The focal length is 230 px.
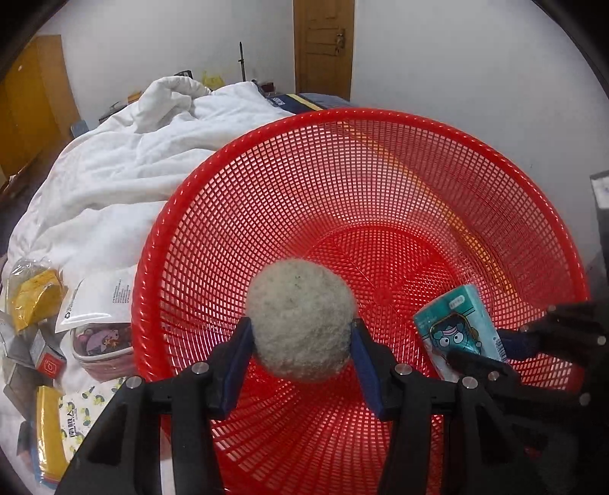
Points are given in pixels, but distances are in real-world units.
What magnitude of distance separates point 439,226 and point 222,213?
0.715ft

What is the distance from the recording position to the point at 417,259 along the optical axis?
21.9 centimetres

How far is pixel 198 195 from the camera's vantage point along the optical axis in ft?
0.524

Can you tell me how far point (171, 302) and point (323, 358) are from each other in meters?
0.101

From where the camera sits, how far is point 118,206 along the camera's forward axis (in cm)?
21.5

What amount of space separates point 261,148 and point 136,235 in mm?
150

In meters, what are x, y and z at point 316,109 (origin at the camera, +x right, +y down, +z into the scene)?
(0.070, -0.677, 0.878)

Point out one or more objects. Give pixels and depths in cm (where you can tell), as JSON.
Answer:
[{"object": "red mesh basket", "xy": [365, 114]}, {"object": "wooden door", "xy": [324, 46]}, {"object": "white pouch", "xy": [103, 301], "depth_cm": 12.6}, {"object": "rumpled white duvet", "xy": [126, 164], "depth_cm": 37.6}, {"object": "printed tissue pack", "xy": [76, 419]}, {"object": "fuzzy grey-white ball", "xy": [301, 305], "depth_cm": 10.4}]

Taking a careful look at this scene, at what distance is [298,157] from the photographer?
0.200 metres

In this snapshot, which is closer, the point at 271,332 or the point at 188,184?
the point at 271,332

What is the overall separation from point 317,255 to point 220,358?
15.3 centimetres

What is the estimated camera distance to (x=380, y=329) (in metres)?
0.183

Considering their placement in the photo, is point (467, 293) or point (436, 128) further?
point (436, 128)

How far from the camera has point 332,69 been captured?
1426 millimetres

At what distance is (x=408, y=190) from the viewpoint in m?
0.225

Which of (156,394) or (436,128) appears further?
(436,128)

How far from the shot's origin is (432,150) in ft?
0.651

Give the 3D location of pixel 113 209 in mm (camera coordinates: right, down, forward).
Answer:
(-227, -64, 212)
